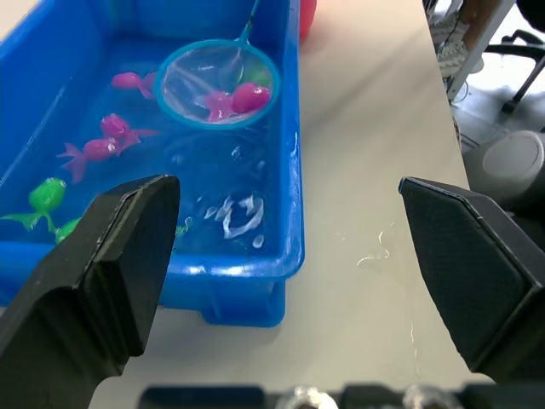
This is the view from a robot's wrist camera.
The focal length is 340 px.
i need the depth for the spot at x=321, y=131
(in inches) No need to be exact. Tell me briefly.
Close to 11in.
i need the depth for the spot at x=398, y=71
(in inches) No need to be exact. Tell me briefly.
Close to 14in.
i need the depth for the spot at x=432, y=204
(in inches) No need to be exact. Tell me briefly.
Close to 3in.
